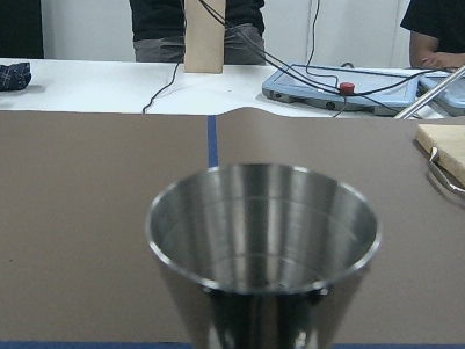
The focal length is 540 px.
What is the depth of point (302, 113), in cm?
102.4
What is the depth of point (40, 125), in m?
0.633
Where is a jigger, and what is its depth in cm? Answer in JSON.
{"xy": [264, 247], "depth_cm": 20.3}
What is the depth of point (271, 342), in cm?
15.6
